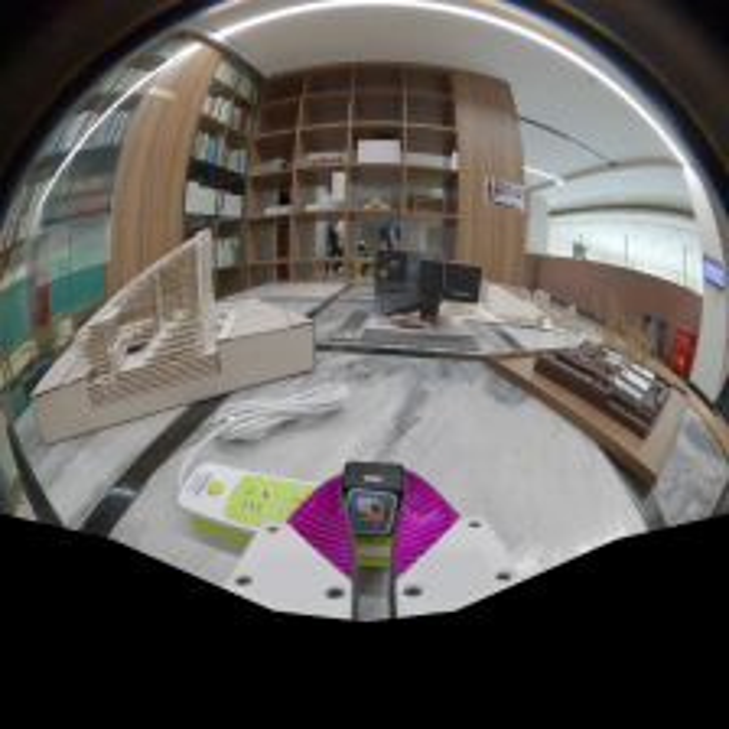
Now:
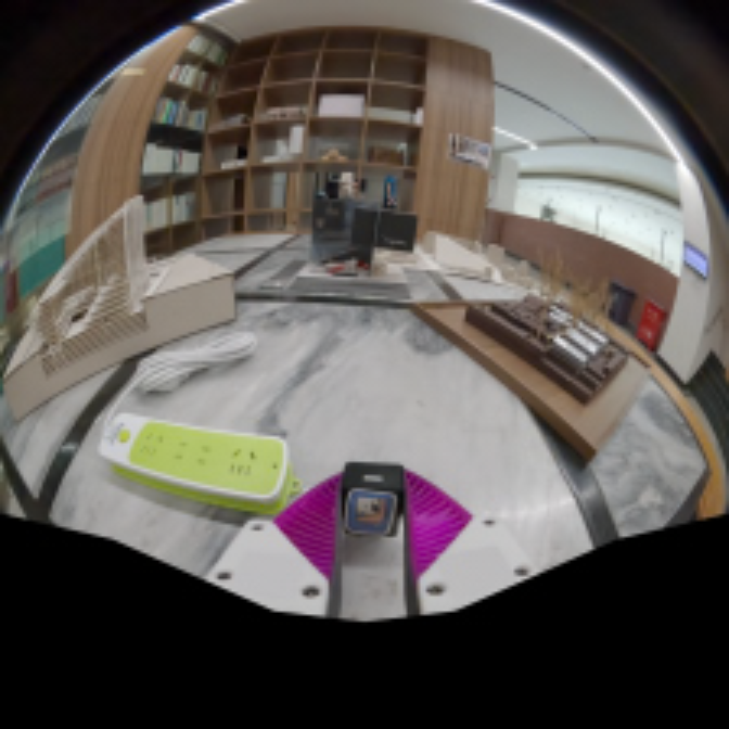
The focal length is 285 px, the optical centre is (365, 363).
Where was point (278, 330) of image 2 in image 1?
[362, 382]
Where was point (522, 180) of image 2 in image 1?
[553, 219]
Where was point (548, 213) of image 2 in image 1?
[579, 250]
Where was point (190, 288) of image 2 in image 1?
[270, 334]
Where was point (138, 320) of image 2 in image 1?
[210, 362]
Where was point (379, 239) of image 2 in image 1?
[446, 291]
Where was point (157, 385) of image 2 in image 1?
[245, 434]
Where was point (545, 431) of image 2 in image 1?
[616, 466]
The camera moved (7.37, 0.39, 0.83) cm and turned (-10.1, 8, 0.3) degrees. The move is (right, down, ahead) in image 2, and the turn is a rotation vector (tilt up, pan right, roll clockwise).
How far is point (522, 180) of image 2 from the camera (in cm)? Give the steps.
Match in image 1: (553, 219)
Lens distortion: too large to triangulate
Depth by eye ≈ 544.5 cm
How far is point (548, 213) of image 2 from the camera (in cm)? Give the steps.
Match in image 1: (579, 250)
Lens distortion: too large to triangulate
Depth by eye ≈ 504.4 cm
